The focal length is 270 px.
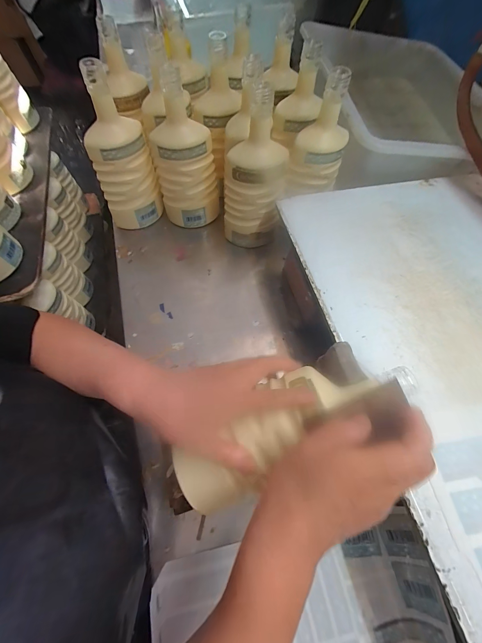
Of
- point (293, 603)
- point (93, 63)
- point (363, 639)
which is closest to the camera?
point (293, 603)

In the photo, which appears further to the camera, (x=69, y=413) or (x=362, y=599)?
(x=362, y=599)

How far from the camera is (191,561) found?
1.094 ft

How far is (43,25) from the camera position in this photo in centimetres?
90.7

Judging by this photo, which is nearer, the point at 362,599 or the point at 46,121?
the point at 362,599

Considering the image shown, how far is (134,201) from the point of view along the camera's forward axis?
505mm

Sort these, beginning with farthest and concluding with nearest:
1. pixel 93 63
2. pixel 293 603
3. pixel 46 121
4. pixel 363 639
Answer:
1. pixel 46 121
2. pixel 93 63
3. pixel 363 639
4. pixel 293 603

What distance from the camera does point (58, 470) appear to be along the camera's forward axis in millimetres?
230

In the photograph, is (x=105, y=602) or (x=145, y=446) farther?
(x=145, y=446)

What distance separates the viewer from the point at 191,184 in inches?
19.08

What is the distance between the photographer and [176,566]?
0.329 m

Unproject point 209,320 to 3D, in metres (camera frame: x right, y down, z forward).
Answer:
(-0.056, -0.002, 0.478)

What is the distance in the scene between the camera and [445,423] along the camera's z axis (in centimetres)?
29.4

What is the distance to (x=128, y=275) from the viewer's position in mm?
521

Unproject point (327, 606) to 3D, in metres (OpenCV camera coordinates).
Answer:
(0.101, 0.333, 0.315)

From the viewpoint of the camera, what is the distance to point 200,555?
1.105 ft

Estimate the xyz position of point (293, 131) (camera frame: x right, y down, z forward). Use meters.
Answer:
(0.097, -0.350, 0.496)

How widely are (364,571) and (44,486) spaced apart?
0.375 metres

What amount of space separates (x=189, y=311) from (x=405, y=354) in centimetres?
34.0

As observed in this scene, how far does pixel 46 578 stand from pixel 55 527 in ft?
0.100

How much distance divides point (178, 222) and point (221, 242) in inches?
3.97

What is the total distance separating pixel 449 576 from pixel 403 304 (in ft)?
0.918

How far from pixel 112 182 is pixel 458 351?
58.1 cm
